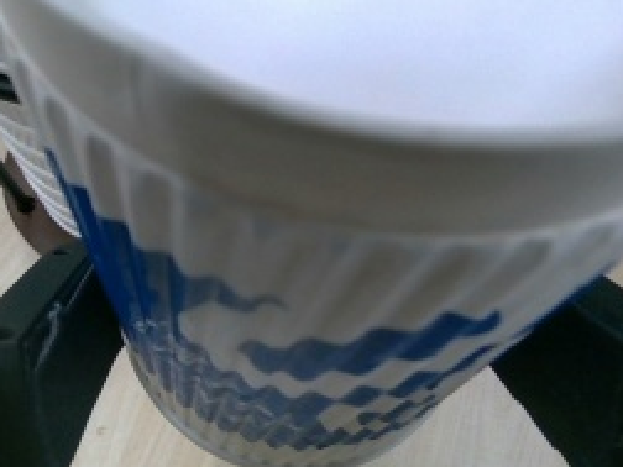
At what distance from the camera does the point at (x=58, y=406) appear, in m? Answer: 0.070
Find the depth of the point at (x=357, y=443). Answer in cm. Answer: 8.4
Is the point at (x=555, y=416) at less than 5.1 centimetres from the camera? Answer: No
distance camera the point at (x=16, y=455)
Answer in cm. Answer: 6.6
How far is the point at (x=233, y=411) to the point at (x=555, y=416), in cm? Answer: 5.0
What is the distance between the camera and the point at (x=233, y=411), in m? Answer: 0.074
